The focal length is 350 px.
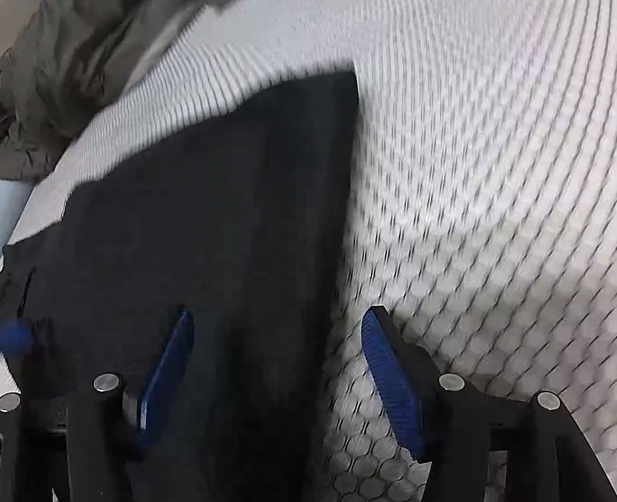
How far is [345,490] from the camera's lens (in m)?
0.120

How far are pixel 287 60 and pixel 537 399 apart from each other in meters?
0.311

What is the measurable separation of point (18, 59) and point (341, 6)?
70.1 centimetres

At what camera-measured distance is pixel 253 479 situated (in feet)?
0.423

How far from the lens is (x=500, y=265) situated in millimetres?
130

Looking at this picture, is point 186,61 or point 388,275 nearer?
point 388,275

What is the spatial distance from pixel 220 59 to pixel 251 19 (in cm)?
7.4

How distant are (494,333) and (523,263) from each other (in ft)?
0.101

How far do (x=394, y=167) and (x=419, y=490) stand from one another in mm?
153

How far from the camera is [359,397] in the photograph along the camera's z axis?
13.8 centimetres

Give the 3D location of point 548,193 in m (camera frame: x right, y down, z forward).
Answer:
(0.108, -0.023, 0.128)

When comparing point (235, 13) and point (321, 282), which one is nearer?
point (321, 282)

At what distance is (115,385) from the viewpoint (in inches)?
2.84

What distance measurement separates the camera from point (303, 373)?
0.150 m

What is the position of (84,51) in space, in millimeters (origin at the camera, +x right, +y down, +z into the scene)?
(-422, -379, 488)

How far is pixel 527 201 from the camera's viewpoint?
0.434ft

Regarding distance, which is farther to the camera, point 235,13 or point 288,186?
point 235,13

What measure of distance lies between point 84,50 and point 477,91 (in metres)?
0.677

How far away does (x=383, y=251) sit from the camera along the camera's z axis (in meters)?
0.162

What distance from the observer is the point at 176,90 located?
0.408 m

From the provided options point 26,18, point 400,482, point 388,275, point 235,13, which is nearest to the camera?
point 400,482

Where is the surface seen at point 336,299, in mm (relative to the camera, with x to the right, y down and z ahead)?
(14, 23, 164)

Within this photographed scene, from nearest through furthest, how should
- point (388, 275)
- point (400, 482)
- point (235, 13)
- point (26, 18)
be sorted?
point (400, 482) < point (388, 275) < point (235, 13) < point (26, 18)
